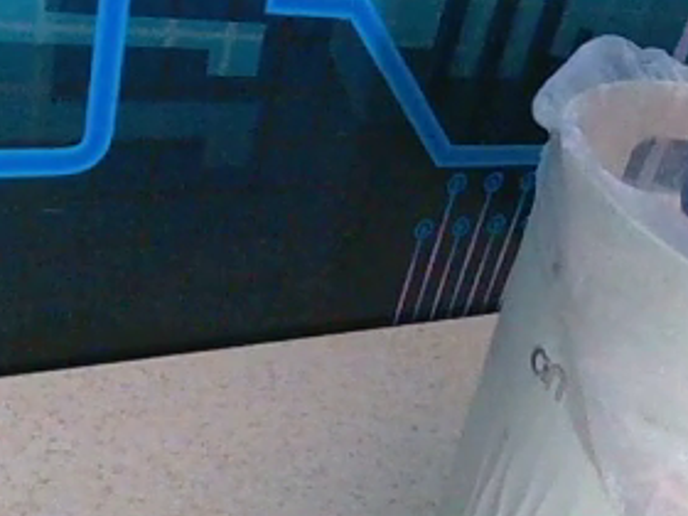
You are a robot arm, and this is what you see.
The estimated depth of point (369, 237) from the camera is 718 mm.
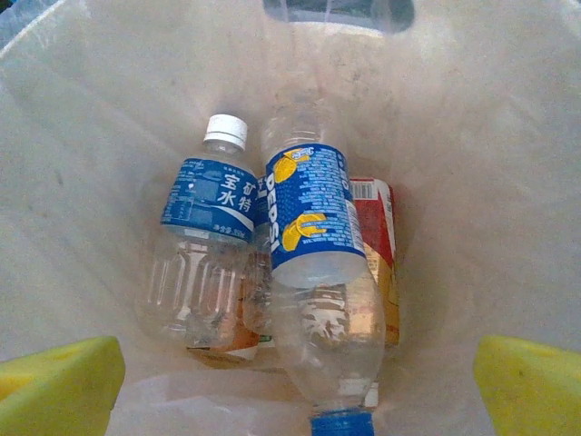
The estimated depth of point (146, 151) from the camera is 241 mm.
